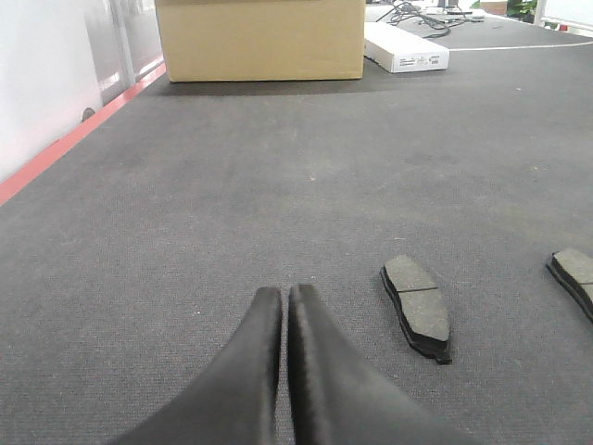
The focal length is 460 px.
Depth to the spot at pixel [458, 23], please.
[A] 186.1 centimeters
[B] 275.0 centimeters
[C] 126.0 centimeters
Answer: [A] 186.1 centimeters
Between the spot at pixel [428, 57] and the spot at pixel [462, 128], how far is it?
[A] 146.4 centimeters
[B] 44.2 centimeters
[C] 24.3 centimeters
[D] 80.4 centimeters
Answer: [B] 44.2 centimeters
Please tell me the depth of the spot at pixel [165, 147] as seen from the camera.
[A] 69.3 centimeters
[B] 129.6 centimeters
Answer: [A] 69.3 centimeters
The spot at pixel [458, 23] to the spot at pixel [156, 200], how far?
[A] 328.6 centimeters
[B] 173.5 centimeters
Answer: [B] 173.5 centimeters
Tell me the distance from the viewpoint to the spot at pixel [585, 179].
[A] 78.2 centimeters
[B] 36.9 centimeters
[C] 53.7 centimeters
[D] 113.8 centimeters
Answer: [C] 53.7 centimeters
